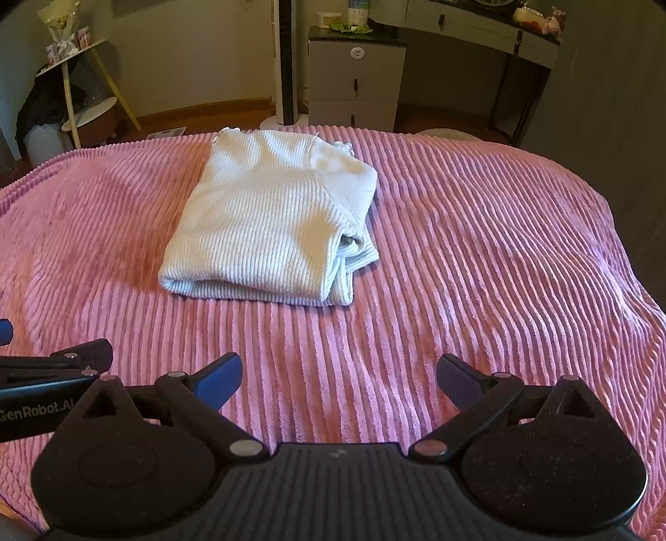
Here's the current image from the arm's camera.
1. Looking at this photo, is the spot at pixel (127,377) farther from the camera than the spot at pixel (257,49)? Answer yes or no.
no
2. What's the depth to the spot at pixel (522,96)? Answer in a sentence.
Its depth is about 134 cm.
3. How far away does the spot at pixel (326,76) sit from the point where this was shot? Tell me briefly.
Estimated at 117 cm.
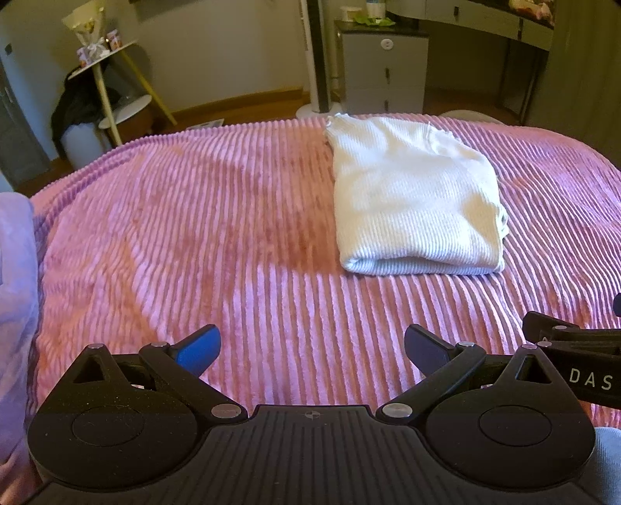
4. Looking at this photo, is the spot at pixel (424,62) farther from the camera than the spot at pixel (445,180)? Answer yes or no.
yes
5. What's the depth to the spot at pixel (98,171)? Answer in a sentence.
Its depth is about 48 cm.
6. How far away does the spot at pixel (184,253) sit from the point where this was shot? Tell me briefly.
Estimated at 31 cm.
